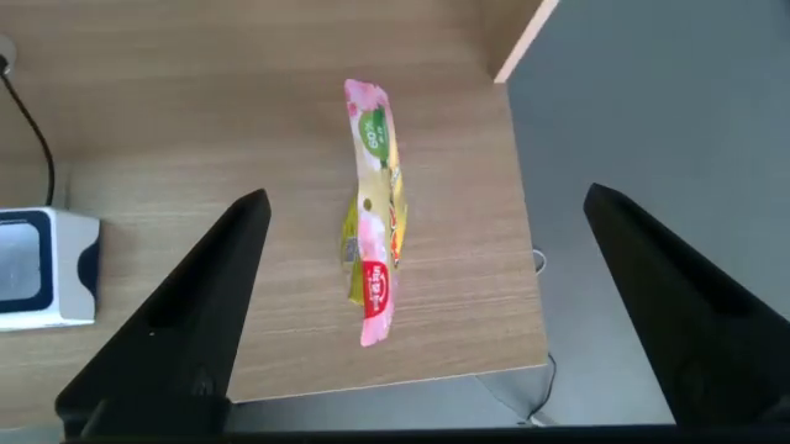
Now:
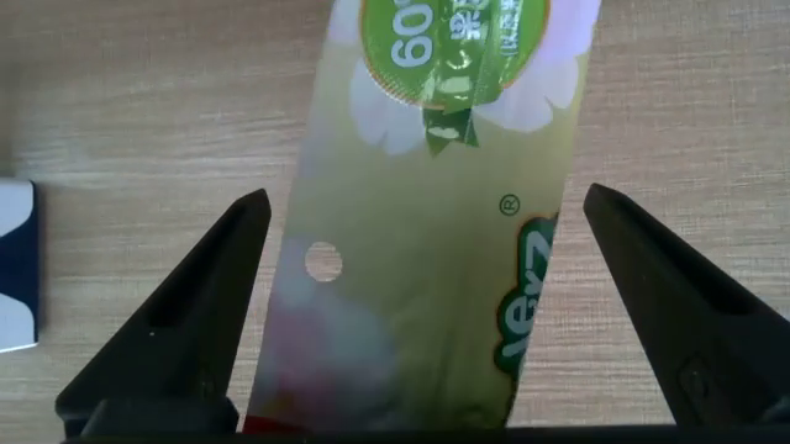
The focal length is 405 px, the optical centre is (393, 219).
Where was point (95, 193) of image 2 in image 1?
[140, 223]
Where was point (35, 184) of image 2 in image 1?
[101, 220]
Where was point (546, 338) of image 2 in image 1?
[412, 290]
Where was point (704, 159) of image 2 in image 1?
[480, 199]
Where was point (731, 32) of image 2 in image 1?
[487, 141]
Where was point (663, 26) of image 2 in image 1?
[458, 137]
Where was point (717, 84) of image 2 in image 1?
[484, 164]
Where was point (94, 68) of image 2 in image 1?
[142, 148]
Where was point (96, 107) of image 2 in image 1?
[143, 172]
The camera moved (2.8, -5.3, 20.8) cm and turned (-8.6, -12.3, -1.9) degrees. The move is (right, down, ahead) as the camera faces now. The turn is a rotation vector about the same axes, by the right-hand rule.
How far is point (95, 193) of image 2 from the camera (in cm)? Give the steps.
Same point in image 1: (140, 223)
Lens distortion: small
Corrected for the turn = (140, 223) rotated by (8.6, 12.3, 1.9) degrees = (247, 158)
Disparity in x = 247 - 95 = 152 px
Pixels from centre = 247 - 393 = -146 px
Depth = (focal length * move right - pixels from centre * move ahead) / disparity = (405 * 2.8 - (-146) * 20.8) / 152 = (1134 - (-3036.8)) / 152 = 4170.8 / 152 = 27.4 cm
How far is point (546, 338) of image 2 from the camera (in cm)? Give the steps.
Same point in image 1: (412, 290)
Lens distortion: small
Corrected for the turn = (412, 290) rotated by (8.6, 12.3, 1.9) degrees = (499, 232)
Disparity in y = 232 - 338 = -106 px
Pixels from centre = 232 - 219 = 13 px
Depth = (focal length * move down - pixels from centre * move ahead) / disparity = (405 * (-5.3) - 13 * 20.8) / (-106) = (-2146.5 - 270.4) / (-106) = -2416.9 / (-106) = 22.8 cm
